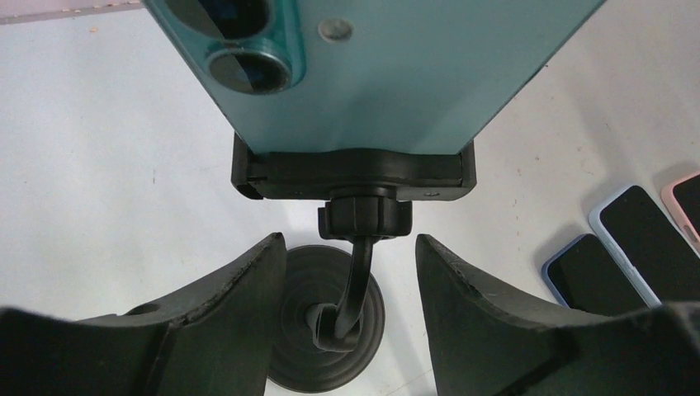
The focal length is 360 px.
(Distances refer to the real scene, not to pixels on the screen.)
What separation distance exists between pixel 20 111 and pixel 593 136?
1.806 feet

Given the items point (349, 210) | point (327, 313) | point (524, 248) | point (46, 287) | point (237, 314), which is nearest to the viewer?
point (237, 314)

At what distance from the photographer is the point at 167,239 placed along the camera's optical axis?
287mm

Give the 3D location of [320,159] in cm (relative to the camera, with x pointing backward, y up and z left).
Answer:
(-11.7, 1.3, 1.0)

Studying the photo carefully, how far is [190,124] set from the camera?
316 millimetres

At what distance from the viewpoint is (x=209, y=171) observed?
307 mm

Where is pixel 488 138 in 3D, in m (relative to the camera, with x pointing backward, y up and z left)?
(-0.363, 0.062, -0.139)

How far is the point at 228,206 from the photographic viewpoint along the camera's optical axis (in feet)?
0.990

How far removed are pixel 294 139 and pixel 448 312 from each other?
67mm

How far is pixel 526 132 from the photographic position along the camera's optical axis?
0.372 meters

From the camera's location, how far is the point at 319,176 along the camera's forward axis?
0.117m

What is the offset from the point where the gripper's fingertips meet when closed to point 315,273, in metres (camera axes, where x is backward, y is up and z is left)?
(-0.137, -0.042, 0.027)

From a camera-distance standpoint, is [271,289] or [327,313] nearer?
[271,289]

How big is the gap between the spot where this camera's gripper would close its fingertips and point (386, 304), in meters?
0.170

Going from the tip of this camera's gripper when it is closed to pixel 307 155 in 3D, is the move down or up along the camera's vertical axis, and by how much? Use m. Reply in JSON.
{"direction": "up", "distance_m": 0.032}

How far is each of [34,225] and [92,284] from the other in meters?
0.066

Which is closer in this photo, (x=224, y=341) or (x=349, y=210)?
(x=224, y=341)

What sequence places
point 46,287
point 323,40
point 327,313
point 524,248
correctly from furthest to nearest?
point 524,248, point 46,287, point 327,313, point 323,40

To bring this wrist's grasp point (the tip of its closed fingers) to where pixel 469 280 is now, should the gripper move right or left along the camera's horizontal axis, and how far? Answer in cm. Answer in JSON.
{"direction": "right", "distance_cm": 3.3}

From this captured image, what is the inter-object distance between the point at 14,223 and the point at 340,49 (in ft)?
1.102

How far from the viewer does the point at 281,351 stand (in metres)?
0.264

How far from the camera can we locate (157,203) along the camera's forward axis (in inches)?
11.54

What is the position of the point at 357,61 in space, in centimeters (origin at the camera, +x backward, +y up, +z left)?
(-6.8, 2.7, -0.1)

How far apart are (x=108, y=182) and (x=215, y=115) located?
0.104 meters

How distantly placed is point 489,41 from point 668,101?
506 mm

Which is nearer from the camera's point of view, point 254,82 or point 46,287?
point 254,82

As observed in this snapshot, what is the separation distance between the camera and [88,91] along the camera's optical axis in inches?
12.21
